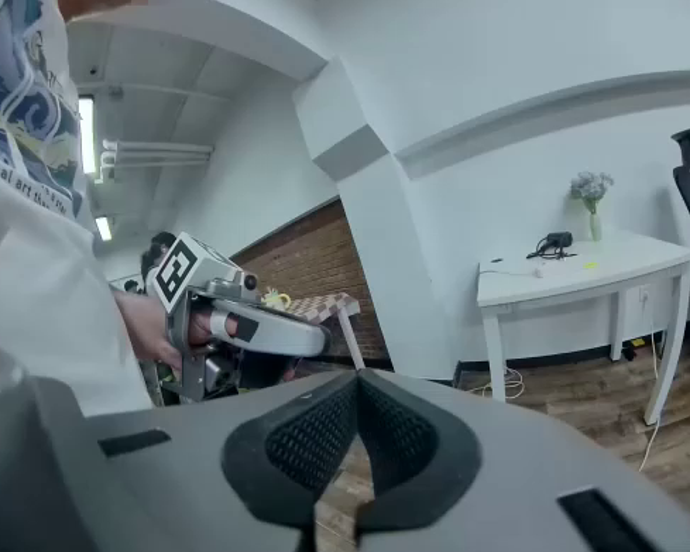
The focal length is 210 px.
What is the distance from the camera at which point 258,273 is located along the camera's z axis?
245.4cm

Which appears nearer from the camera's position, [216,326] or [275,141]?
[216,326]

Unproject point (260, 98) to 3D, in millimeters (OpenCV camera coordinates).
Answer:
(-841, -1670, 1598)

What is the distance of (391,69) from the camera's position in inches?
35.69

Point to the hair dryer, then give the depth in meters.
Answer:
[558, 243], 0.754 meters

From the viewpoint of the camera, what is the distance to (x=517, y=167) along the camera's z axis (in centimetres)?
84.7

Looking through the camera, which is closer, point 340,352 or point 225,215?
point 340,352

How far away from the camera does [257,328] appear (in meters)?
0.167

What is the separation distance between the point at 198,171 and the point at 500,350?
12.512 ft

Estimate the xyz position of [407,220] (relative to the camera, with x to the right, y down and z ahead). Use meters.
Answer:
(0.338, -0.302, 1.110)

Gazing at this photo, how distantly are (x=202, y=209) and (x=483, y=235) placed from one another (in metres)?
3.394

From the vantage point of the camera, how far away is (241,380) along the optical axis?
20.8 centimetres

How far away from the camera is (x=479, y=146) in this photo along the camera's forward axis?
92.9 centimetres

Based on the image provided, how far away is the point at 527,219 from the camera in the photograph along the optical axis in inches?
35.12

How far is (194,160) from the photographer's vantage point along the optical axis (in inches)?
89.31

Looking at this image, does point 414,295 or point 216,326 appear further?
point 414,295

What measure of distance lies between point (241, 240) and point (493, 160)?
2378mm

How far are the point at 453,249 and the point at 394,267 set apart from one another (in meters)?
0.381
